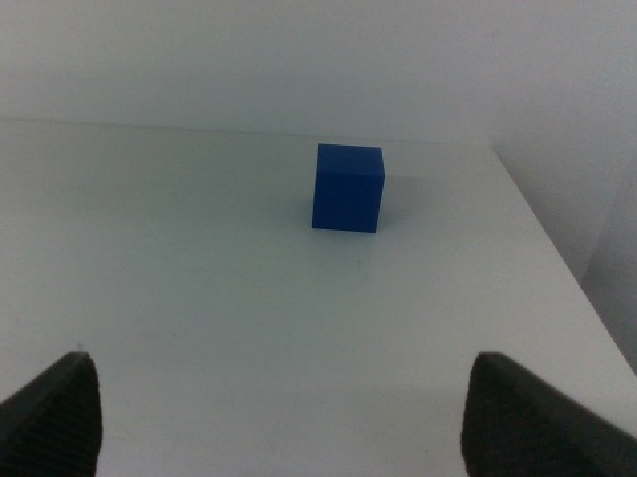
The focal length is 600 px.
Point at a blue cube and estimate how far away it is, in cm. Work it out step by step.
Position in the image: (347, 188)
Endpoints: (345, 231), (352, 146)
Size in the image = sqrt((352 - 345)^2 + (231 - 146)^2) = 85 px
Real size: about 6.7 cm
Distance from the camera = focal length * real size / size in the image = 600 * 6.7 / 85 = 47.3 cm
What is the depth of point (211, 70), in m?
0.616
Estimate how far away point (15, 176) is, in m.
0.529
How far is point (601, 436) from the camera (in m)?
0.085
